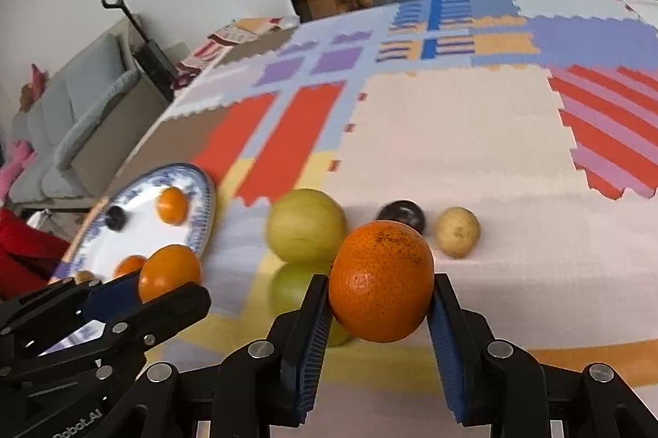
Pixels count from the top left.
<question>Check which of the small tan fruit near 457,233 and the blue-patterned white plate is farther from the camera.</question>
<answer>The blue-patterned white plate, it's more distant.</answer>
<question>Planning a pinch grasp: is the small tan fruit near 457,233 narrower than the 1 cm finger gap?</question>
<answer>no</answer>
